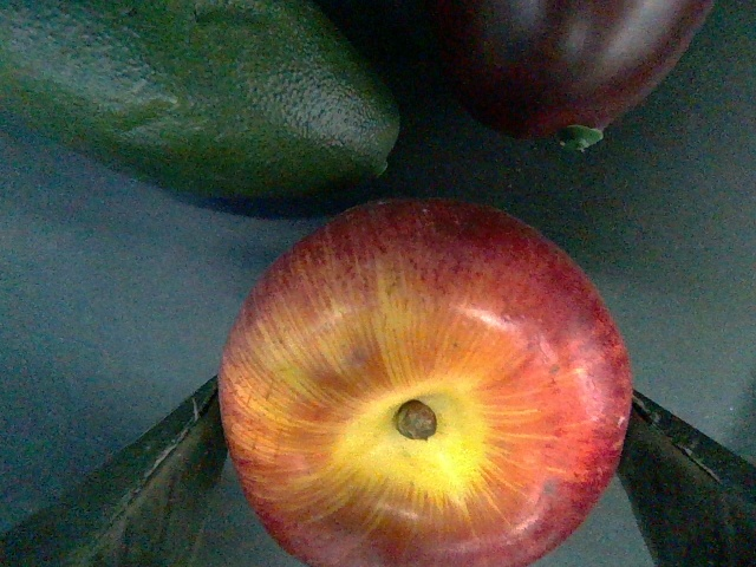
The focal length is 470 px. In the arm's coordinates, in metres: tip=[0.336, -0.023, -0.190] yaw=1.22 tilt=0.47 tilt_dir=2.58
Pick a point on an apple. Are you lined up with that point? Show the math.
Apple: at (419, 391)
Where the gripper would land: (415, 394)
Error right in the image ≈ -0.004 m
Error up in the image ≈ 0.008 m
Image right, in the arm's axes = (cos(yaw), sin(yaw)) = (cos(1.22), sin(1.22)) = (0.344, 0.939)
Image up, in the arm's axes = (-sin(yaw), cos(yaw)) = (-0.939, 0.344)
Move = error right · image right + error up · image up = -0.004 · (0.344, 0.939) + 0.008 · (-0.939, 0.344) = (-0.009, -0.001) m
Goal = tip + move = (0.336, -0.023) + (-0.009, -0.001) = (0.327, -0.024) m
Length of the move = √((-0.009)² + (-0.001)²) = 0.009 m
Lined up (within 0.02 m)? 0.009 < 0.02, so yes
